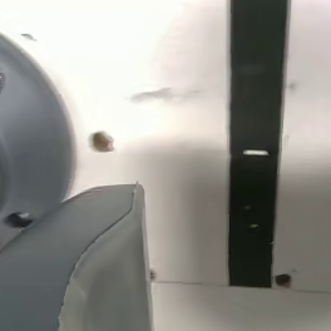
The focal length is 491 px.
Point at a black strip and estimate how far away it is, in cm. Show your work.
Pixel: (257, 109)
Endpoints: (228, 110), (282, 110)
Size in the image = 282 - 228 = 54 px
Physical size ≈ 2.0 cm
Depth = focal length * physical size / size in the image = 491 * 2.0 / 54 = 18.2 cm
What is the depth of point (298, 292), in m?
0.228
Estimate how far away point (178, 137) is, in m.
0.196
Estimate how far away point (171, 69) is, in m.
0.182
